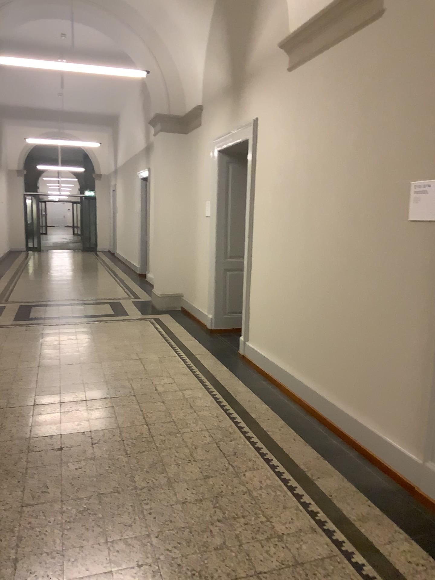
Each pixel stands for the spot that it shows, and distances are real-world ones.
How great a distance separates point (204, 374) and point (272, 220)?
1.63 metres

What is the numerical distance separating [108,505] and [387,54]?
307cm

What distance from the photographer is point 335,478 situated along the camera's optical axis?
9.30 ft

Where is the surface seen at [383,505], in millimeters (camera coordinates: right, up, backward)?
(897, -1196, -2590)

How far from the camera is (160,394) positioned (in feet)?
13.5

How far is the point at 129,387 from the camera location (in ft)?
13.8

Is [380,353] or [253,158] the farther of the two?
[253,158]

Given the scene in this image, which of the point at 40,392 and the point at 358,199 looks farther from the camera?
the point at 40,392

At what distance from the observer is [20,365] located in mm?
4707

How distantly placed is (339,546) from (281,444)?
1013 mm

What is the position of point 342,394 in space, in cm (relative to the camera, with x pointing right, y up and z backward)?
(91, -80, -347)

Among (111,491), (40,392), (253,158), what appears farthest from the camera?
(253,158)

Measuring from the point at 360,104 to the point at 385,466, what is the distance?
2.33 meters

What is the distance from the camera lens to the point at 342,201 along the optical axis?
3.43 meters

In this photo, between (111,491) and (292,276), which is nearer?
(111,491)

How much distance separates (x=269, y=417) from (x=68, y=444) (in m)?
1.49

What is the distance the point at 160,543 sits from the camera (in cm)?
225

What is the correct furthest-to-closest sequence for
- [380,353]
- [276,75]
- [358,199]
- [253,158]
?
[253,158] → [276,75] → [358,199] → [380,353]

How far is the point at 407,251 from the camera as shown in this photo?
2.78 metres

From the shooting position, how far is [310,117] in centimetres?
385

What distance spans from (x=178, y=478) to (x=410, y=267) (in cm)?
182

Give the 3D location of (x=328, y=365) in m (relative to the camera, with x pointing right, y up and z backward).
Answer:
(0.85, -0.62, -3.65)

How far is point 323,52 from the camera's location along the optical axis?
12.0ft
